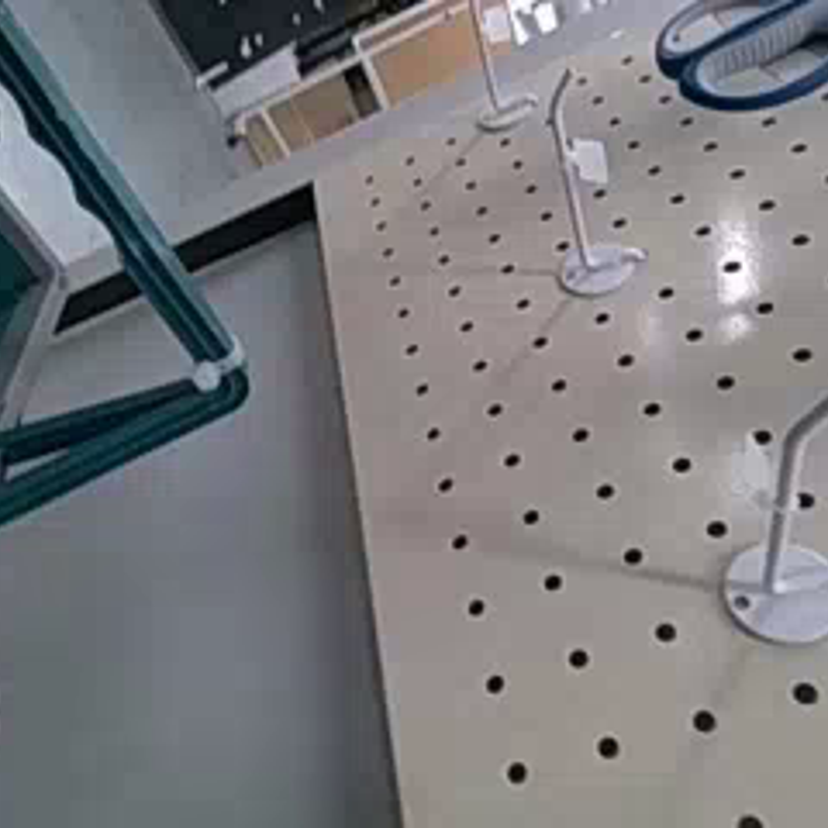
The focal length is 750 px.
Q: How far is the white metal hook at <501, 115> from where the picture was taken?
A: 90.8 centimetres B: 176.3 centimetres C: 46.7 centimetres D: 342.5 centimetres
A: C
